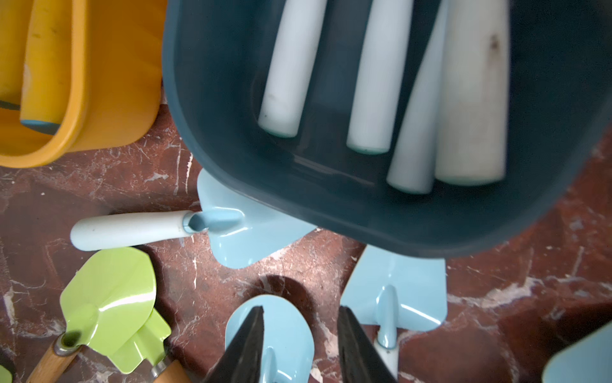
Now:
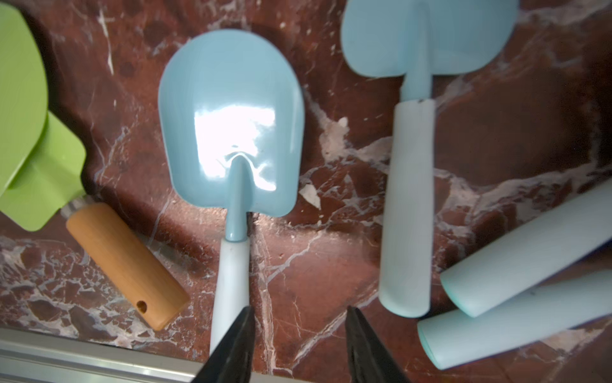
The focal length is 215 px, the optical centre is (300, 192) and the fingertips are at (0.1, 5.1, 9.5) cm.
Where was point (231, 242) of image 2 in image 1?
out of view
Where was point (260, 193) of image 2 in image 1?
[282, 377]
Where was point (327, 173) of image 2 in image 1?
[329, 363]
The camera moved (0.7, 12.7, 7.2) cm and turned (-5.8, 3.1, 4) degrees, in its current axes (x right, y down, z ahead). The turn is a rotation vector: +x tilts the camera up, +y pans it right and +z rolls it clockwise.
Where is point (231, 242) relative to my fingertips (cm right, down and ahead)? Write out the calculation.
In image 1: out of view, so can't triangulate
Estimated depth ≈ 12.7 cm
Right of the camera ≈ -4.0 cm
Down from the camera ≈ 2.7 cm
Offset = (right, down, depth) - fingertips = (-4.0, 2.7, 12.7) - (0.1, 5.1, 9.5) = (-4.1, -2.4, 3.2) cm
Would closing now pinch that exact spot? no
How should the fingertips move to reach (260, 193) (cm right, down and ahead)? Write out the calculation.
In image 1: (282, 377)
Lens distortion: small, but non-square pixels can throw off triangulation
Estimated depth ≈ 12.6 cm
Right of the camera = (x - centre x) × depth / focal length = (260 - 300) × 12.6 / 215 = -2.3 cm
Down from the camera = (y - centre y) × depth / focal length = (193 - 192) × 12.6 / 215 = 0.1 cm
Offset = (right, down, depth) - fingertips = (-2.3, 0.1, 12.6) - (0.1, 5.1, 9.5) = (-2.4, -5.0, 3.1) cm
Would closing now pinch that exact spot? no
